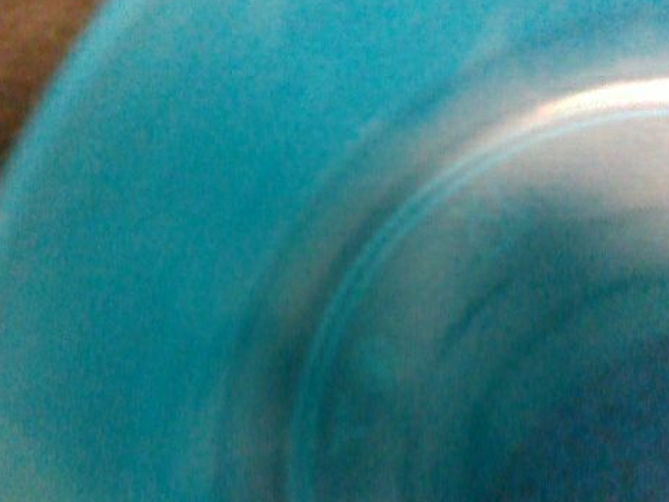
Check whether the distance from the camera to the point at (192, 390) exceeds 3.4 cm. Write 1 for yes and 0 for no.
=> 1
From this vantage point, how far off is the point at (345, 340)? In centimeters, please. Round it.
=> 9 cm
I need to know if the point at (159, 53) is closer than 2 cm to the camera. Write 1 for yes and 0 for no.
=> 0
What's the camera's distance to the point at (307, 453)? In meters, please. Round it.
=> 0.09 m
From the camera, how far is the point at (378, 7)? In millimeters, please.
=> 68 mm
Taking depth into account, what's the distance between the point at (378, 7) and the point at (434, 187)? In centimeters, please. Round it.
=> 3 cm
